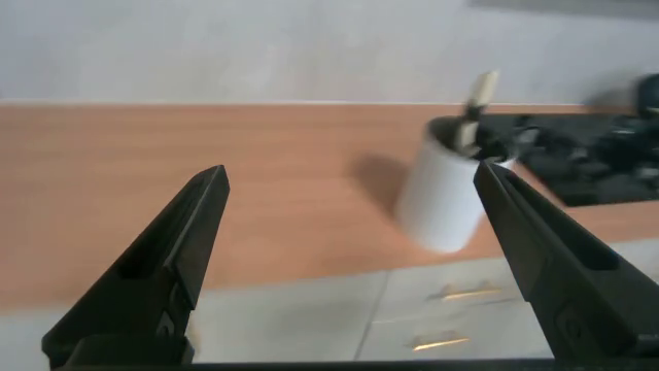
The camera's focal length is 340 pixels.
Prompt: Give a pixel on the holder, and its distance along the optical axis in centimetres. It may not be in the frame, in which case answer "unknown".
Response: <443, 196>, 53 cm

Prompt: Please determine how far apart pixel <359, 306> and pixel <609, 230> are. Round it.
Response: My estimate is 57 cm.

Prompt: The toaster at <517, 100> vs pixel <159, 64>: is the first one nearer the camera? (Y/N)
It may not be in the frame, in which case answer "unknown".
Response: unknown

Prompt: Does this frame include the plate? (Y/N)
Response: N

